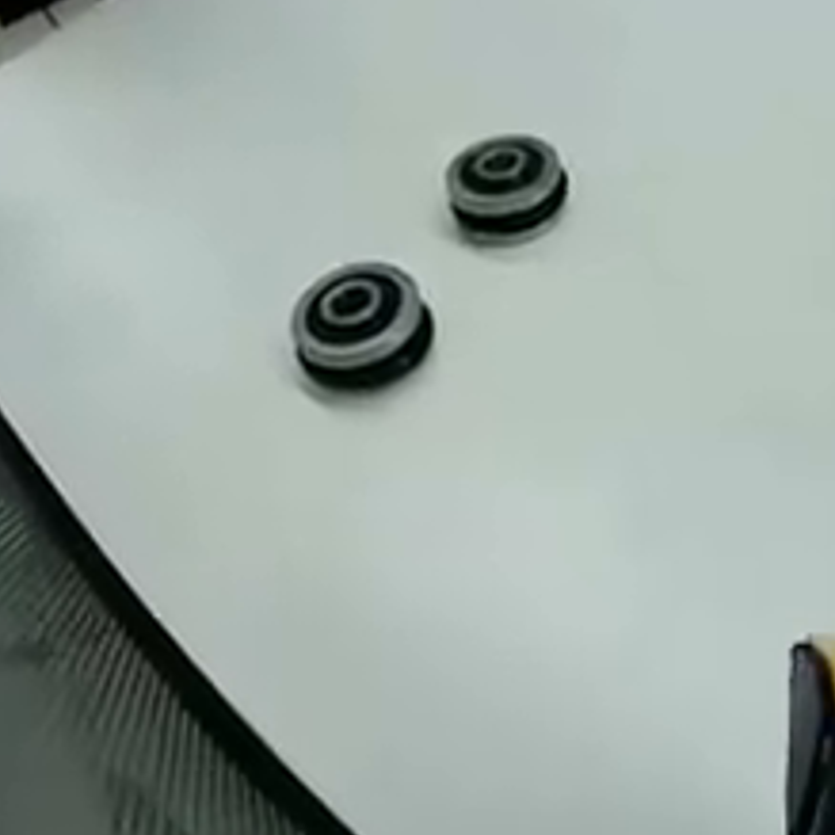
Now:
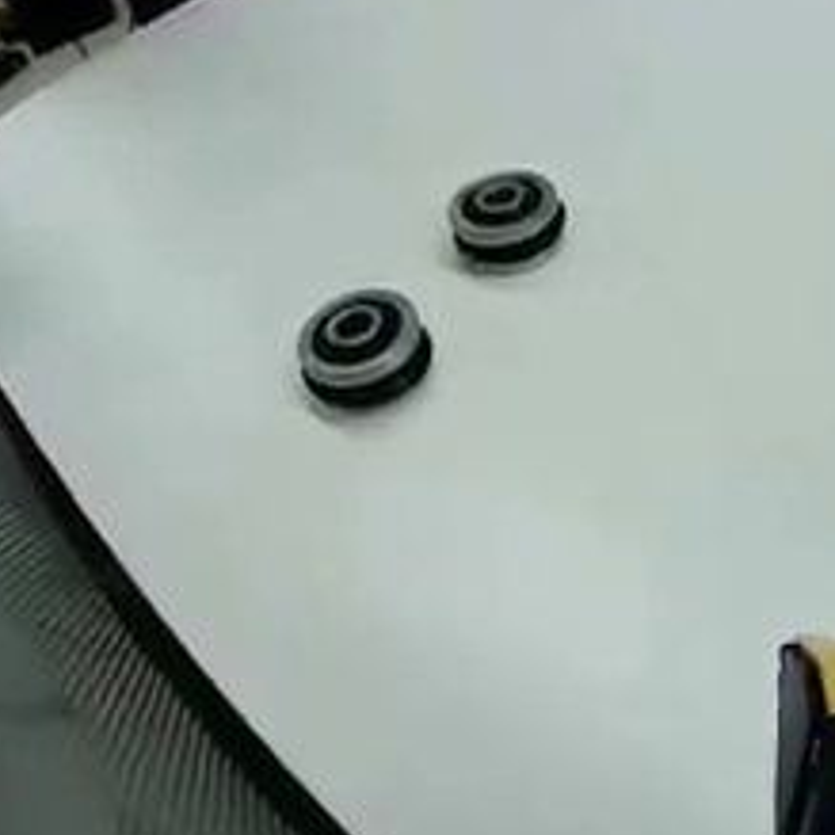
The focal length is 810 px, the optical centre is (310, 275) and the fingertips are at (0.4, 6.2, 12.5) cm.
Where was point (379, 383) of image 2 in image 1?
[378, 363]
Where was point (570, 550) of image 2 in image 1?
[584, 538]
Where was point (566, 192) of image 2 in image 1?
[568, 159]
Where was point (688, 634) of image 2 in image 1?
[688, 622]
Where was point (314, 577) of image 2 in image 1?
[316, 571]
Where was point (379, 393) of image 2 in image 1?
[378, 374]
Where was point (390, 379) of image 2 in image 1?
[390, 359]
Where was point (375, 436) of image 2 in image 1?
[373, 418]
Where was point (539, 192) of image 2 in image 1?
[540, 159]
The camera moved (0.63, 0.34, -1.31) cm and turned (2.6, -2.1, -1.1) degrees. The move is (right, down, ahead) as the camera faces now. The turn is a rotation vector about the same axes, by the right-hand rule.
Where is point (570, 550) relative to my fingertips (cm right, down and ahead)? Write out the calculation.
In image 1: (584, 538)
Lens distortion: large, but it has little effect on this depth
Without the rotation = (584, 538) rotated by (-2.6, 2.1, 1.1) degrees = (617, 589)
Disparity in x = 617 − 570 = 47 px
Pixels from centre = 617 − 310 = 307 px
Depth = (focal length × move right − pixels from centre × move ahead) / disparity = (810 × 0.63 − 307 × (-1.31)) / 47 = (510.3 − (-402.17)) / 47 = 912.47 / 47 = 19.4 cm
Right of the camera ≈ 6.7 cm
Down from the camera ≈ 7.2 cm
Offset = (right, down, depth) − fingertips = (6.7, 7.2, 19.4) − (0.4, 6.2, 12.5) = (6.3, 1.0, 6.9) cm
Would closing now pinch that exact spot? no
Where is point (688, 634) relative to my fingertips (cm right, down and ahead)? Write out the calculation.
In image 1: (688, 622)
Lens distortion: too large to triangulate
Depth ≈ 16.4 cm
Right of the camera ≈ 9.0 cm
Down from the camera ≈ 8.6 cm
Offset = (right, down, depth) − fingertips = (9.0, 8.6, 16.4) − (0.4, 6.2, 12.5) = (8.6, 2.4, 3.9) cm
Would closing now pinch that exact spot? no
